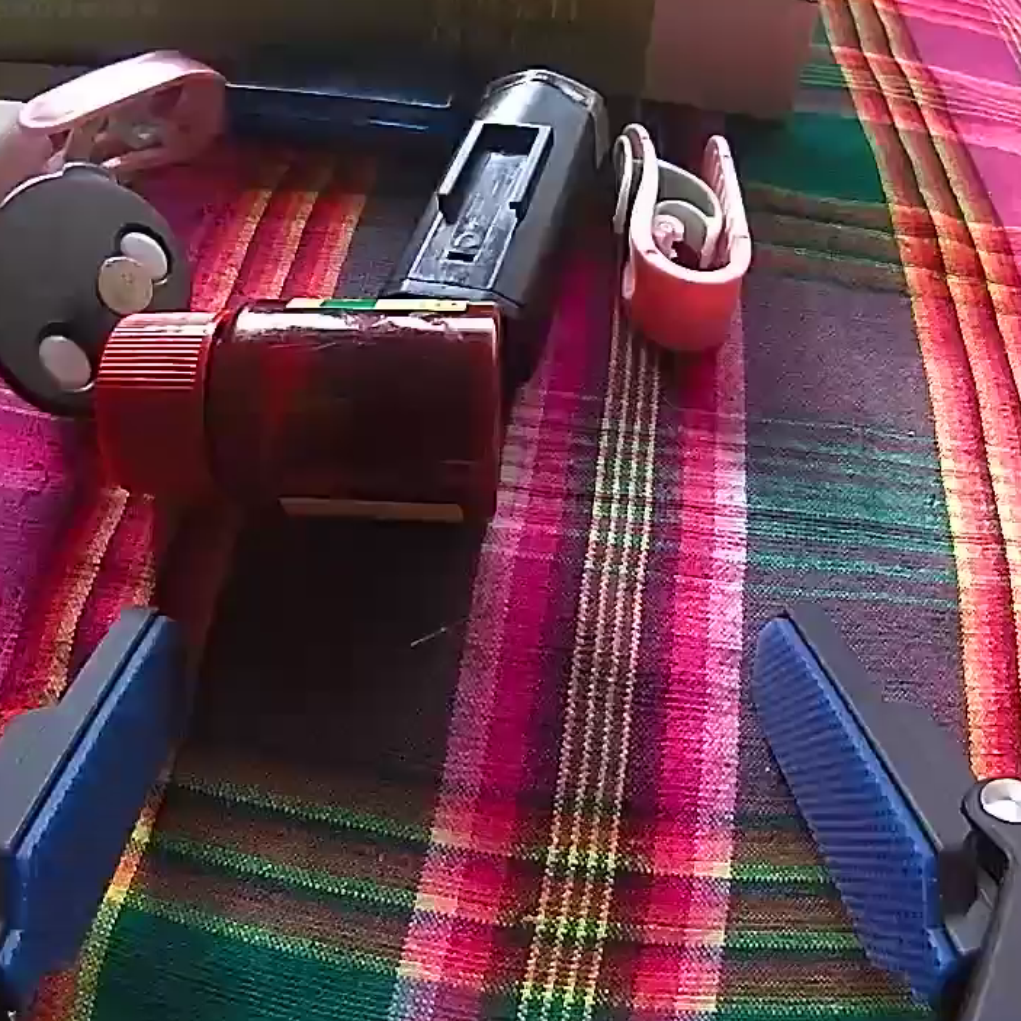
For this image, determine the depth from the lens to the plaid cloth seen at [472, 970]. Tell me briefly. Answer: Depth: 3.7 inches.
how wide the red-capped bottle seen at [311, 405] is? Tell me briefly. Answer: 1.2 inches
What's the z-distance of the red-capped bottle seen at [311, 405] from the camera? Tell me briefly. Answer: About 4.6 inches from the camera.
